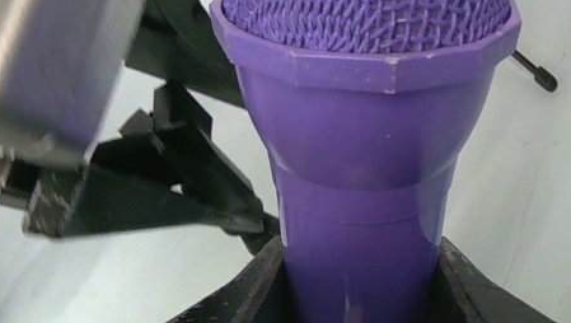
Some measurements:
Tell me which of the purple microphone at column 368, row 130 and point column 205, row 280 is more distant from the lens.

Probably point column 205, row 280.

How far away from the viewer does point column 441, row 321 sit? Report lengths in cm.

About 10.6 cm.

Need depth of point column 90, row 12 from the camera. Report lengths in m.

Roughly 0.107 m from the viewpoint.

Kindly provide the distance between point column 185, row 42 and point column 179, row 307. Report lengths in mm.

Around 347 mm, point to point.

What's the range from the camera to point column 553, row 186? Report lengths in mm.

Maybe 393 mm.

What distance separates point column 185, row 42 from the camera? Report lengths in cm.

20.1 cm or so.

